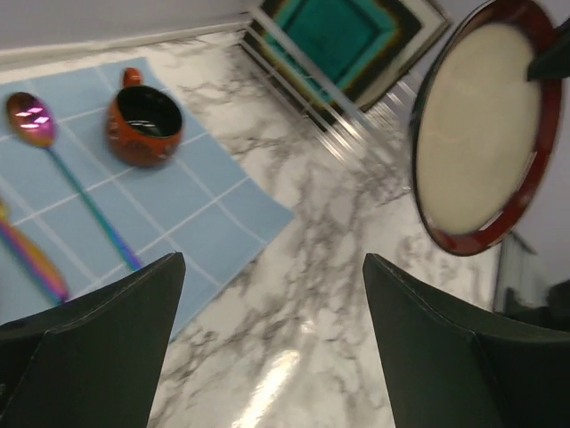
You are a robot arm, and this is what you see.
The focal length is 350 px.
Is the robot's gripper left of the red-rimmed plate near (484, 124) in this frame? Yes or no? yes
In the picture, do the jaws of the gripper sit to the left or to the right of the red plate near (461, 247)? left
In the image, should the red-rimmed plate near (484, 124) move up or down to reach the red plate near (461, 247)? down
